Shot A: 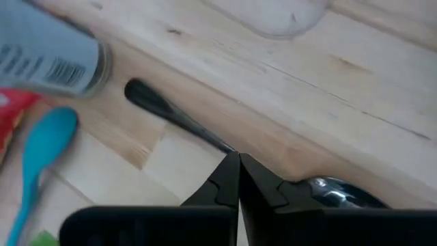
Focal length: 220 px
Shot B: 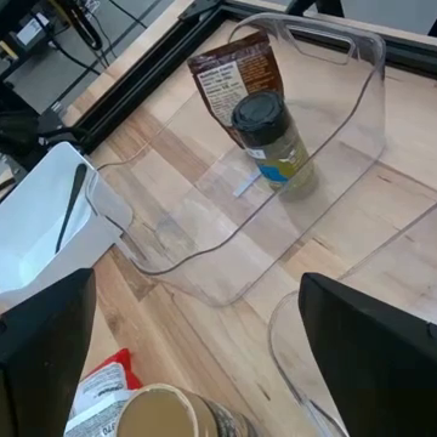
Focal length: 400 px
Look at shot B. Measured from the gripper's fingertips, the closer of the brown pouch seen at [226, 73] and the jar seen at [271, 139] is the jar.
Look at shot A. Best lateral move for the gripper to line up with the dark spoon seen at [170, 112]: left.
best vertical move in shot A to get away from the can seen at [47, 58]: down
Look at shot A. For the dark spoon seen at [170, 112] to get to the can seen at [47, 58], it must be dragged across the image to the left.
